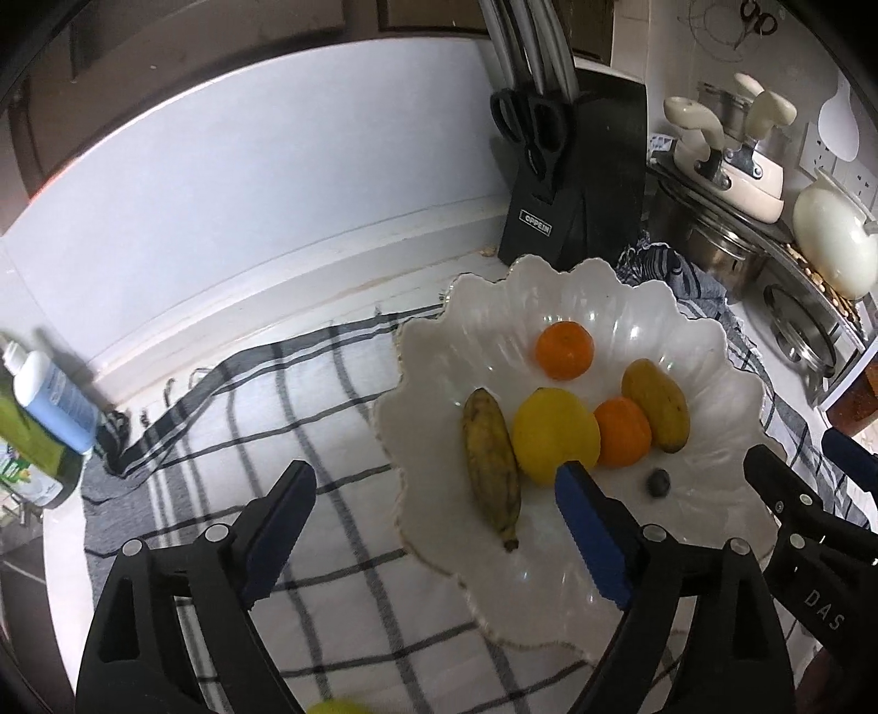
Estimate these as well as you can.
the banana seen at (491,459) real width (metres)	0.030
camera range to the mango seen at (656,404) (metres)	0.203
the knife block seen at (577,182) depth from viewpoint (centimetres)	23.3
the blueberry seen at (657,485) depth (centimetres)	18.7
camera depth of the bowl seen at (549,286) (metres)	0.255
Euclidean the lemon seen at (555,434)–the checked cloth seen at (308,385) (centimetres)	19.7
